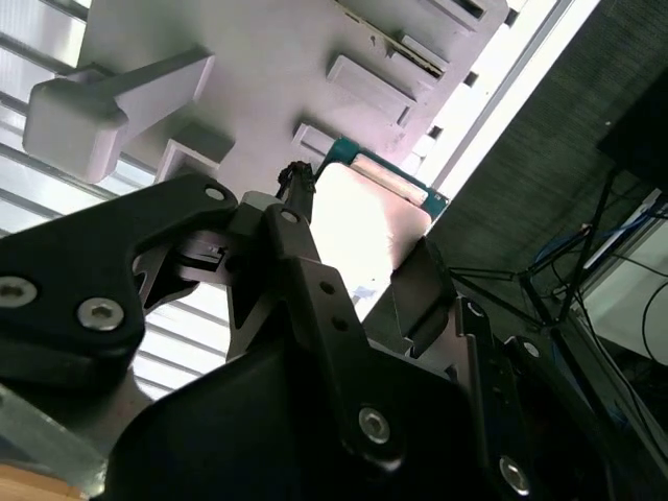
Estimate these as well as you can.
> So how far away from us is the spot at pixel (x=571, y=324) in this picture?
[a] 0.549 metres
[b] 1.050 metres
b
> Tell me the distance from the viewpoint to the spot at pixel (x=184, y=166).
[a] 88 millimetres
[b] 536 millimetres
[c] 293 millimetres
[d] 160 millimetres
c
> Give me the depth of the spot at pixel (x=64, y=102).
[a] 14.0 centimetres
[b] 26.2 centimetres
a
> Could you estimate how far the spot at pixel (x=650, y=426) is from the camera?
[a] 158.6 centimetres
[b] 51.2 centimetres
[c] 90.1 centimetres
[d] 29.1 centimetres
c
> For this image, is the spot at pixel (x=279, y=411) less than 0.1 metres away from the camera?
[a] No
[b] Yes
b
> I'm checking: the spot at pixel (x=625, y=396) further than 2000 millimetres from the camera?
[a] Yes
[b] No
b
